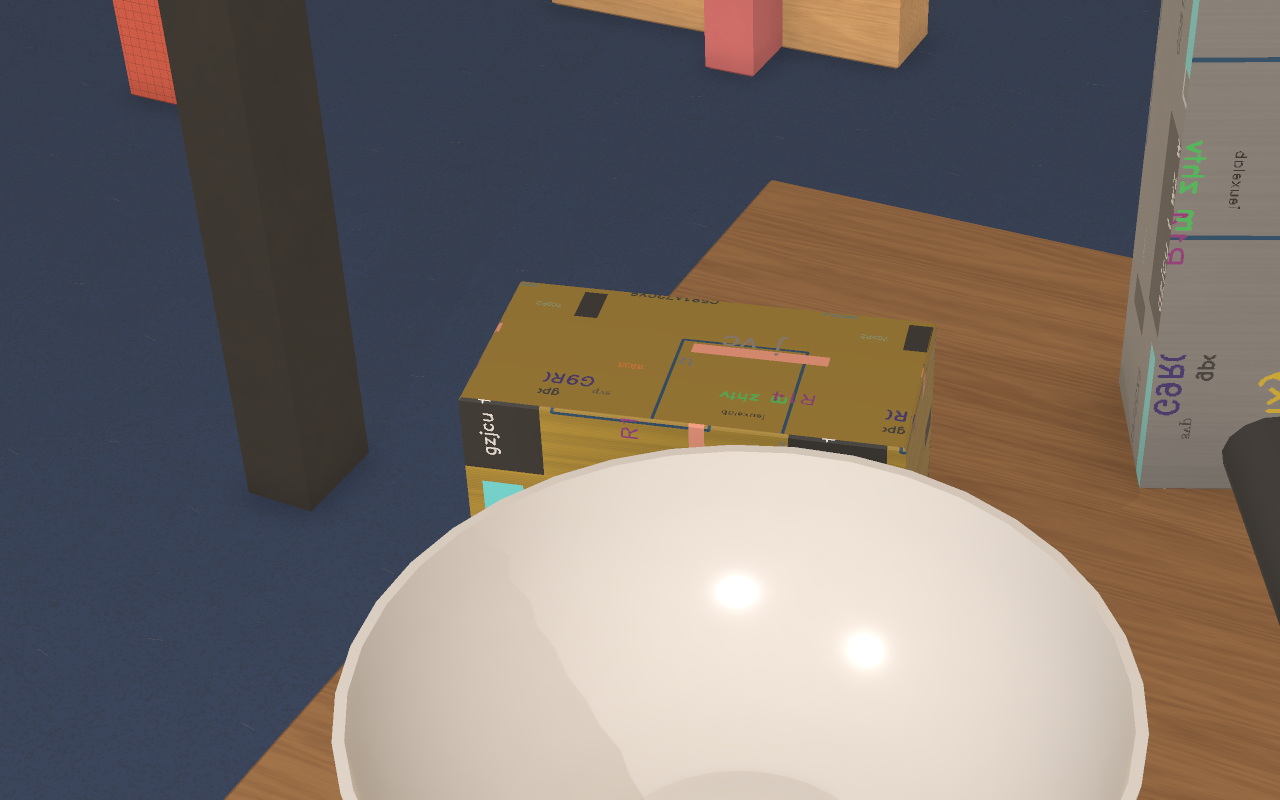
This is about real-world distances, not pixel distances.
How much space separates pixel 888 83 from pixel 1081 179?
0.317 metres

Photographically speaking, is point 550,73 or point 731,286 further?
point 550,73

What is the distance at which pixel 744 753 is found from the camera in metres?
0.596

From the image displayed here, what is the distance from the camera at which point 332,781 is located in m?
0.602

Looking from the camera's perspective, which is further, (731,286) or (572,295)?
(731,286)

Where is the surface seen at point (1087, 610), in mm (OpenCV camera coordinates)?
(113, 53, 544)

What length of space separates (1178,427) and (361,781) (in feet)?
0.969

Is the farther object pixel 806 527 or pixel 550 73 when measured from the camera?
pixel 550 73

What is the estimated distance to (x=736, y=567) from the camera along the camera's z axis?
60.9cm

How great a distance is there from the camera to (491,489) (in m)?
0.642

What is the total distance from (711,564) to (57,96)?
2281 millimetres

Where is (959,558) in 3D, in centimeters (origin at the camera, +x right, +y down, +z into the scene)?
(8.7, 4.3, 58.4)

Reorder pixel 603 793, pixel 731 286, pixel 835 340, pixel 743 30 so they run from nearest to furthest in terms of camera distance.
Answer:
pixel 603 793 → pixel 835 340 → pixel 731 286 → pixel 743 30

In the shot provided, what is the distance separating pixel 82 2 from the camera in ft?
9.647

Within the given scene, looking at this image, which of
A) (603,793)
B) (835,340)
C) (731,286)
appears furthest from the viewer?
(731,286)

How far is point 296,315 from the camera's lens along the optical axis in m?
1.906

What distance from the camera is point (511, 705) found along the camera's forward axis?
58.6 centimetres

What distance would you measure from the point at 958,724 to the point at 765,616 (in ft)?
0.209

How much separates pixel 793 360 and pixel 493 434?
0.091 meters

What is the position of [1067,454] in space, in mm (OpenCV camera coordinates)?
(141, 18, 709)

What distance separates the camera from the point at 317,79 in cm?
272.8

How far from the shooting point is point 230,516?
201.4cm

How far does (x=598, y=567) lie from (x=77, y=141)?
215.6cm
